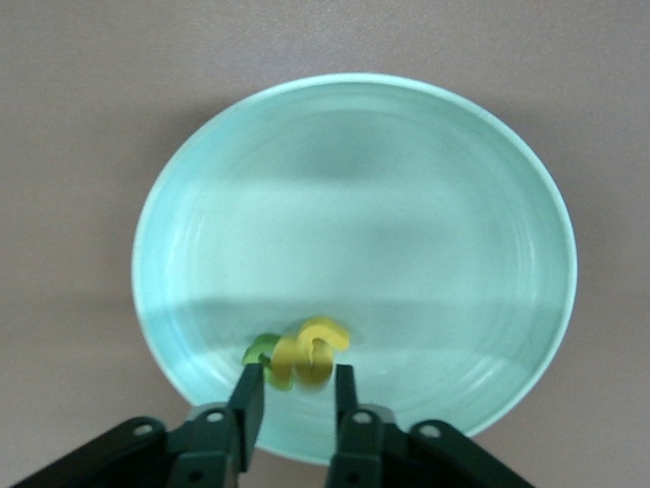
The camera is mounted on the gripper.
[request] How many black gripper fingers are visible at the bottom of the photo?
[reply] There are two black gripper fingers.
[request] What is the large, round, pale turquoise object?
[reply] A plate or shallow bowl
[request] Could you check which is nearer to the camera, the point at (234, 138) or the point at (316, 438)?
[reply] The point at (234, 138).
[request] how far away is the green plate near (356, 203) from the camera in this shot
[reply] Approximately 18.2 cm.
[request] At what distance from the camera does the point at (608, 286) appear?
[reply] 19.3 cm or so.
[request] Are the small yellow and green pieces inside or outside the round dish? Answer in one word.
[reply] Inside
